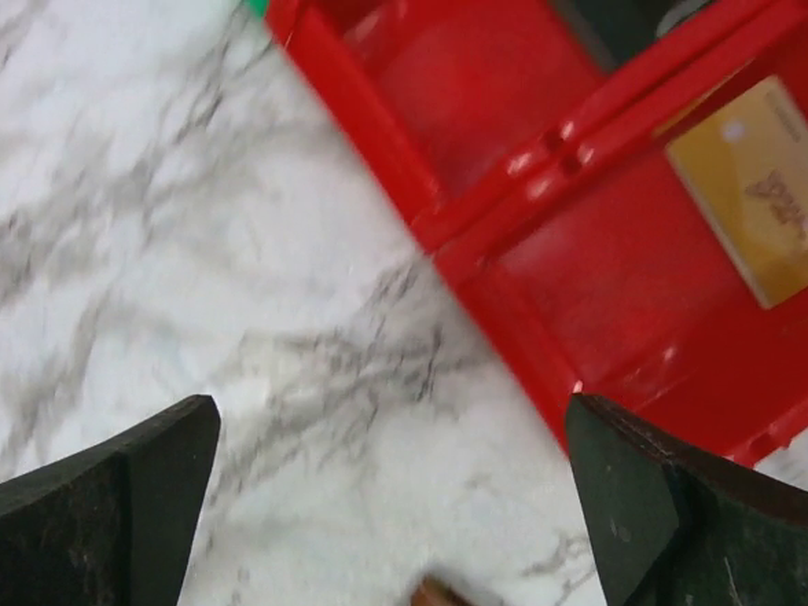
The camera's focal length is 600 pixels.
Prompt: lateral delta fingertips to the red bin at column 494, row 234
Round it. Use a full sentence.
Response: With respect to the gripper tips, the lateral displacement of the red bin at column 494, row 234 is 4 centimetres to the right.

Prompt: What advance is still needed to bring the fingertips level with the red bin at column 494, row 234? Round it. Use a full sentence.
Response: Projected onto the approach axis, the distance from the fingertips to the red bin at column 494, row 234 comes to 9 centimetres.

